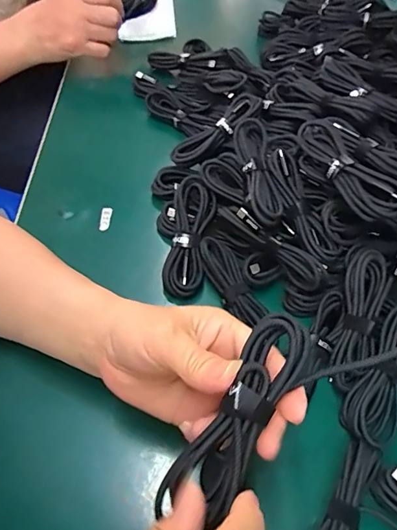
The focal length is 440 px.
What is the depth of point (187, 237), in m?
0.390
